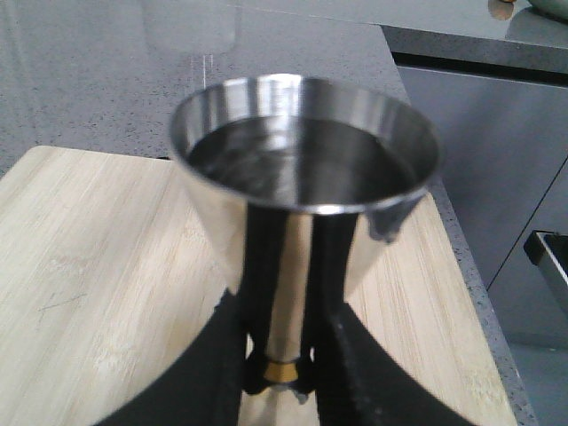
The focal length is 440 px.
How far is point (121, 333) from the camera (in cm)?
19.5
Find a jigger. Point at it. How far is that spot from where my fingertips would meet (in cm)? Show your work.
Where the fingertips would meet: pixel (282, 319), depth ≈ 11.6 cm
Jigger: pixel (306, 170), depth ≈ 10.7 cm
Ahead = object depth - fingertip depth = 10.7 - 11.6 = -0.9 cm
Right of the fingertips ≈ 0.6 cm
Down from the fingertips ≈ -3.9 cm
Total distance = √(ahead² + right² + down²) = √((-0.9)² + 0.6² + (-3.9)²) = 4.0 cm
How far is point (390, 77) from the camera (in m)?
0.523
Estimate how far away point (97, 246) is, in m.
0.233
